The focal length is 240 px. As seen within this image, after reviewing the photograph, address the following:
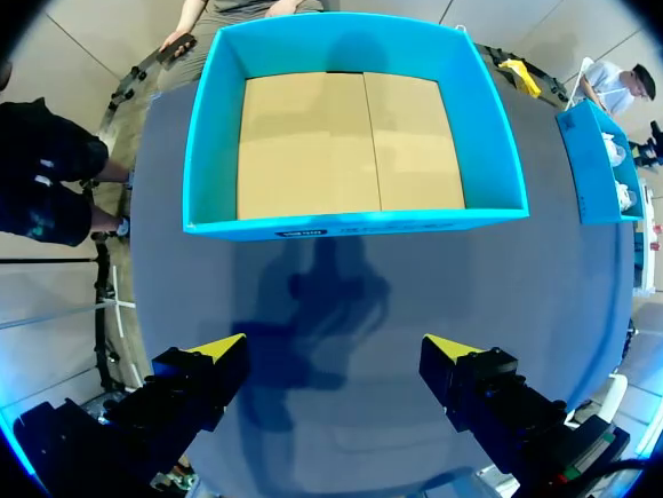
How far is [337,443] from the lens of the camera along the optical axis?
338mm

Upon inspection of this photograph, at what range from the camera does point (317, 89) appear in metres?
0.343

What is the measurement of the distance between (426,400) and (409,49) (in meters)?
0.590

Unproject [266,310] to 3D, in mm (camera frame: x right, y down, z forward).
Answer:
(-96, 91, 341)

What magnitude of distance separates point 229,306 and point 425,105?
18.38 inches

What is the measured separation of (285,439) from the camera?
337 millimetres

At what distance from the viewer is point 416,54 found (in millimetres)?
282

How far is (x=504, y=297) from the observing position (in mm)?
349

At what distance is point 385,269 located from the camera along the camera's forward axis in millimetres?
346

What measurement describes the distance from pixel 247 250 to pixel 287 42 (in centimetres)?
32.7

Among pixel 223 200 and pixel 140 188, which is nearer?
pixel 223 200

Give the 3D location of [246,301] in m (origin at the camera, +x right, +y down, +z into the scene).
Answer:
(-0.128, 0.079, 0.341)

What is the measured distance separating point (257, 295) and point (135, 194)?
0.317m

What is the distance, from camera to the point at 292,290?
1.124ft

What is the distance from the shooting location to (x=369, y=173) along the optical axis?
34.4cm

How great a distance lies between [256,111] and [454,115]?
13.13 inches

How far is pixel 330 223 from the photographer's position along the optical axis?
0.725 feet

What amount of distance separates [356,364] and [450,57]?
525 mm

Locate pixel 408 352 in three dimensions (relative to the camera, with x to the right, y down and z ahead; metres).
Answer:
(0.121, 0.163, 0.344)

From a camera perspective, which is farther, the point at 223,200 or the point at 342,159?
the point at 342,159

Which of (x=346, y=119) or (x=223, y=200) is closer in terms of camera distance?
(x=223, y=200)
